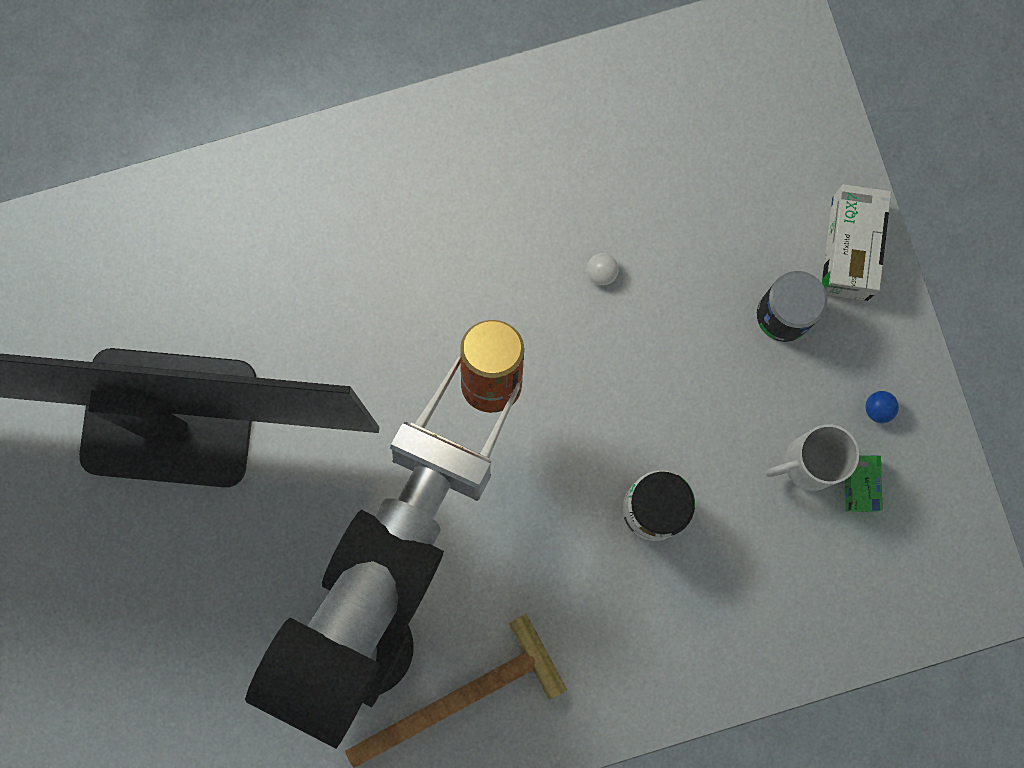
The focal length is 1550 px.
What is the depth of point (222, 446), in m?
2.03
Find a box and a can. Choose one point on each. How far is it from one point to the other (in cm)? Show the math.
Box: at (865, 486), depth: about 200.2 cm
Can: at (491, 365), depth: about 177.2 cm
Difference across the image: about 50.5 cm
Depth difference = 200.2 - 177.2 = 23.0 cm
Straight-line distance = sqrt(difference across the image^2 + depth difference^2) = sqrt(50.5^2 + 23.0^2) = 55.5 cm
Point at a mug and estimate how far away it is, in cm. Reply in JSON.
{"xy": [820, 458], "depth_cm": 203.7}
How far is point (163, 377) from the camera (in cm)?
161.3
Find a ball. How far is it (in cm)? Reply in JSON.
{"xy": [882, 407], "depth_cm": 200.8}
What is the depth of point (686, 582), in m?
2.02
